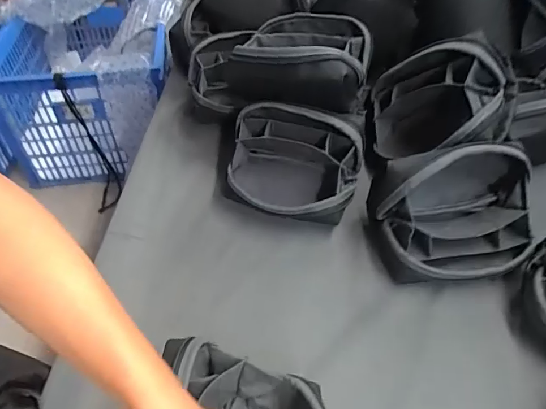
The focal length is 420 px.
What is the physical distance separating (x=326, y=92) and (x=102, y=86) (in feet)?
4.340

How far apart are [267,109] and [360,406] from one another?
0.371 m

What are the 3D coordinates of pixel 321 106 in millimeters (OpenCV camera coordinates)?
(62, -127, 556)

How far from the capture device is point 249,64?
1.766 ft

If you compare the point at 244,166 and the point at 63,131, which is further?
the point at 63,131

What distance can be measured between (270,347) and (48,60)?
8.348ft

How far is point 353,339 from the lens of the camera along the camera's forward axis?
47.8 centimetres

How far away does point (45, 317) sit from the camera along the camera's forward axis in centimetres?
25.8

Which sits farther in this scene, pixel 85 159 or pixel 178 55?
pixel 85 159

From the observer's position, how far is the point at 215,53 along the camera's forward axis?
70.5cm

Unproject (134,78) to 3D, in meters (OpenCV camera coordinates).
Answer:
(-0.523, -0.477, 1.564)

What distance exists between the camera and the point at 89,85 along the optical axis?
5.269 feet

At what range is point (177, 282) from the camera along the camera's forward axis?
49.6 centimetres

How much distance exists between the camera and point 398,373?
0.468 metres

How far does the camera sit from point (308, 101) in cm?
55.4

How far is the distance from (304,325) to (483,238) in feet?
0.730

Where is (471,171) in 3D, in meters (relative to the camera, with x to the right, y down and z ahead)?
(0.237, -0.040, 0.533)

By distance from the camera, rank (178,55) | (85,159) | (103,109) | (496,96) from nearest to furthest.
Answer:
1. (496,96)
2. (178,55)
3. (103,109)
4. (85,159)

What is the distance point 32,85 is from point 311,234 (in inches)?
58.49

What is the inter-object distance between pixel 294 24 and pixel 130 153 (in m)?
1.359

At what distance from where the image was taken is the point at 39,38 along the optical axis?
90.01 inches

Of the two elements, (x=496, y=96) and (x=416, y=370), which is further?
(x=496, y=96)

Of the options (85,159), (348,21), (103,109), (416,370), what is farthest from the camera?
(85,159)
